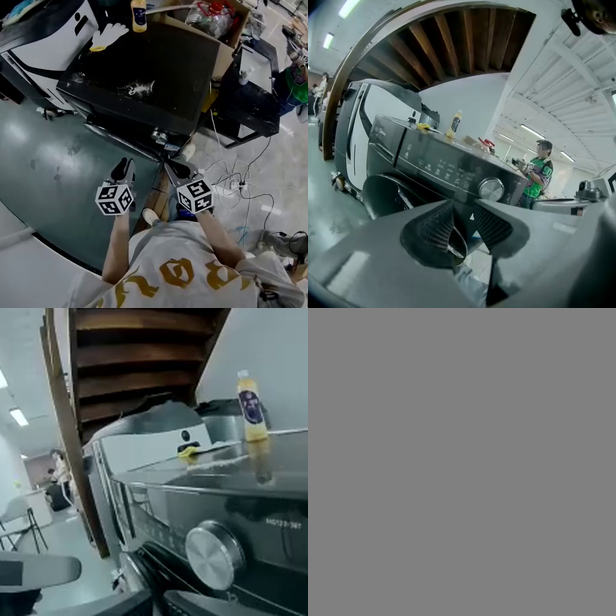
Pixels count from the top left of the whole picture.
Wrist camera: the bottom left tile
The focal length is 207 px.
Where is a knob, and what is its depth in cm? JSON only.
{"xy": [216, 553], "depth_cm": 16.7}
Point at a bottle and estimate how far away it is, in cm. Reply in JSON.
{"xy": [249, 406], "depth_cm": 54.7}
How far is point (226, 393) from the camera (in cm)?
161.4
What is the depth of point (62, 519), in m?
3.675
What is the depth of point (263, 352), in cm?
118.9
